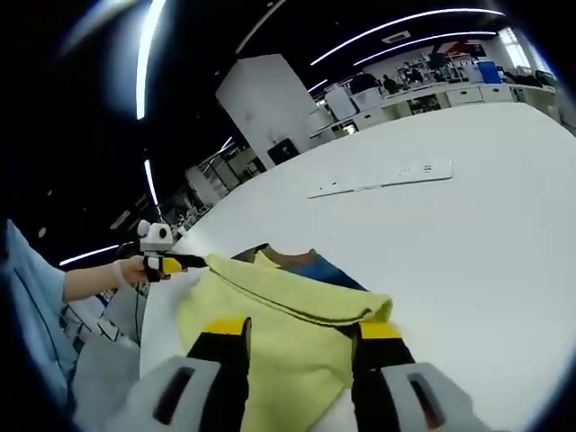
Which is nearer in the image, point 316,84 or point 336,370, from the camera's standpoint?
point 336,370

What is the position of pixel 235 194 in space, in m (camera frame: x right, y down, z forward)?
(-0.465, -0.261, 1.340)

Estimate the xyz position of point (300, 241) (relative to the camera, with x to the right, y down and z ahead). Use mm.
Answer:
(3, 18, 291)

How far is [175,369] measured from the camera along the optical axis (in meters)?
0.05

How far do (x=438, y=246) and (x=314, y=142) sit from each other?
108.73 inches

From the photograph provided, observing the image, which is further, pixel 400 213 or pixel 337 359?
pixel 400 213

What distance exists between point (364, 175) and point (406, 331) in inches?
12.43

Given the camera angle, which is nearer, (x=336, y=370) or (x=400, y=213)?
(x=336, y=370)

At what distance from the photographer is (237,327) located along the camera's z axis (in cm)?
8.6

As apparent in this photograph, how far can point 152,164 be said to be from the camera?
348.5 centimetres

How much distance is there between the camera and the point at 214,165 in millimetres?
5016

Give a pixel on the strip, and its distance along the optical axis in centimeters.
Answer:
[382,177], 30.7 centimeters

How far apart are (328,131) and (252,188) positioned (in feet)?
6.44

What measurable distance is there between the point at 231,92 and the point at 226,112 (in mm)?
597

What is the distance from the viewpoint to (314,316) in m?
0.14

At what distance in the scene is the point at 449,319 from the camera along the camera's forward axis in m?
0.09

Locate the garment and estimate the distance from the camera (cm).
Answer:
(270, 316), 17.8 cm

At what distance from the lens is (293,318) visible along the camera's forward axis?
0.16 meters

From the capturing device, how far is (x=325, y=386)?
0.322ft
